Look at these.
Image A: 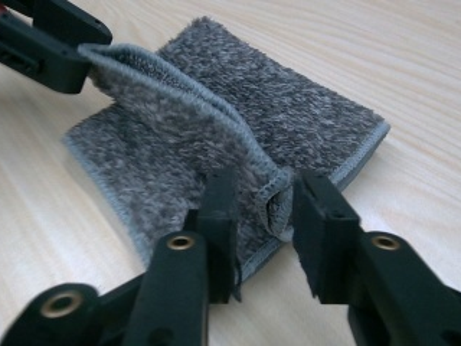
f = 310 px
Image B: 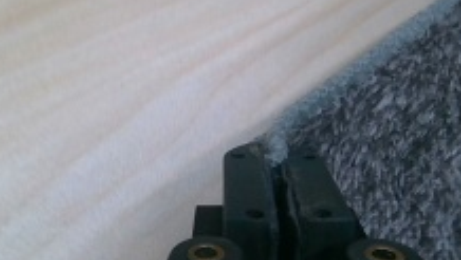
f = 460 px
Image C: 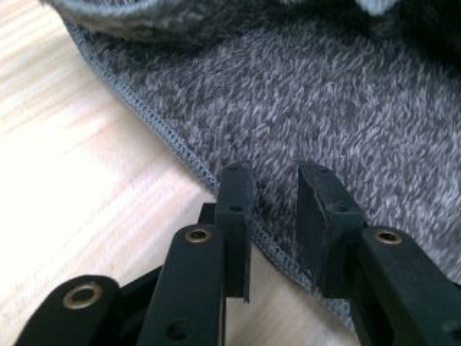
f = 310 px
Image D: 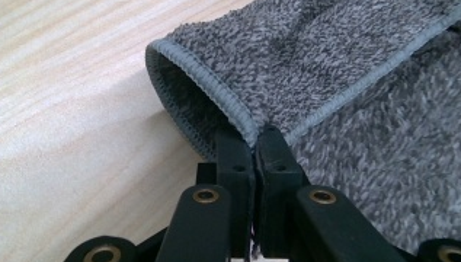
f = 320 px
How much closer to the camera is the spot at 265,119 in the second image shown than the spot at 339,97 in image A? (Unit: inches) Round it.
1
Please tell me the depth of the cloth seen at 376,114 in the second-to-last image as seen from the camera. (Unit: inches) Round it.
4
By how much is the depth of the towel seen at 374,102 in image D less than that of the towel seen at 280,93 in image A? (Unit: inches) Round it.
1
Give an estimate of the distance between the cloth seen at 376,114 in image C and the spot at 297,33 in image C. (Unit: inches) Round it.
2
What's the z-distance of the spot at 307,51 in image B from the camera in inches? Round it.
6
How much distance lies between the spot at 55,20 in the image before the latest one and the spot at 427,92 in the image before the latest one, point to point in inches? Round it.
6
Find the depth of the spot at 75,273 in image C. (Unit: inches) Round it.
4
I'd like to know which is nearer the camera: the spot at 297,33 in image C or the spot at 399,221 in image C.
spot at 399,221 in image C
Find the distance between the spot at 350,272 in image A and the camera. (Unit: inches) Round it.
3
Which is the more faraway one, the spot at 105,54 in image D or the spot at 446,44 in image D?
spot at 446,44 in image D
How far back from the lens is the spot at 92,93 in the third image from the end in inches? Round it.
5
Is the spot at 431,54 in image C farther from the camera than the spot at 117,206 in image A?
no
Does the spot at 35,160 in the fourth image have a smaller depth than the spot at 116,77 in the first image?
yes
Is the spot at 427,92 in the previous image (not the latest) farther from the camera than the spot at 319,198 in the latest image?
yes
